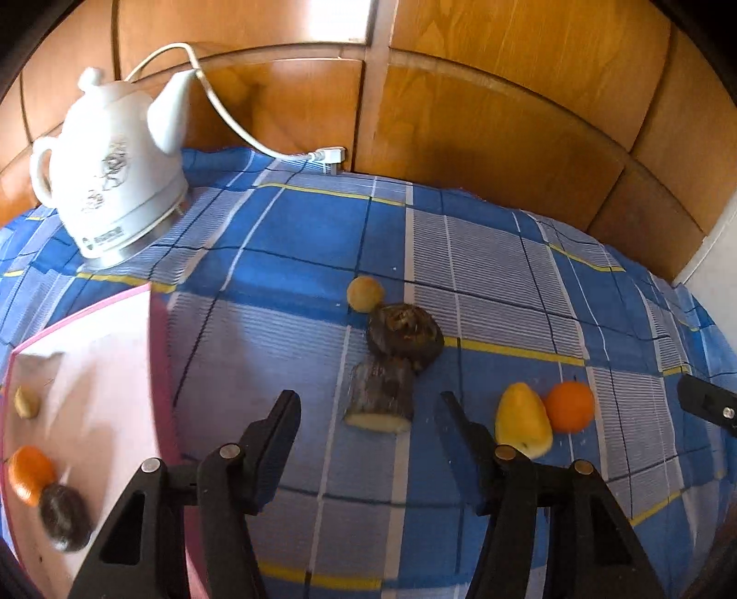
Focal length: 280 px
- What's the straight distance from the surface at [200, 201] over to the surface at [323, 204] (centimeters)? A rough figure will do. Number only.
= 14
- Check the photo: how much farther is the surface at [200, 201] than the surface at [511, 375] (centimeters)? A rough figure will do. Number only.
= 7
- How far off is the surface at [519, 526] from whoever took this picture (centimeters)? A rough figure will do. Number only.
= 5
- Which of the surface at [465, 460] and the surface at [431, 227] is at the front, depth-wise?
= surface at [465, 460]
